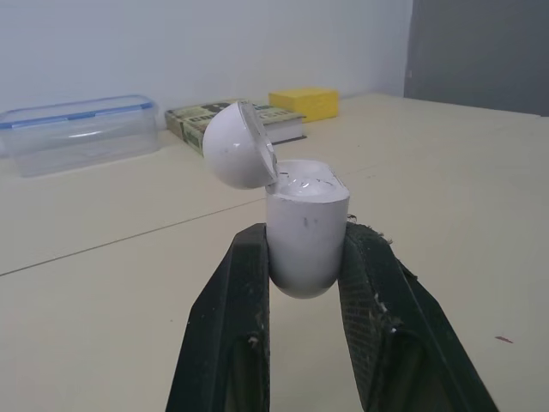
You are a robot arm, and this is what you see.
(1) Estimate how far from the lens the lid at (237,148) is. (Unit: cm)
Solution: 7.4 cm
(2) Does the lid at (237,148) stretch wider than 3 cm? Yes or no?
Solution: no
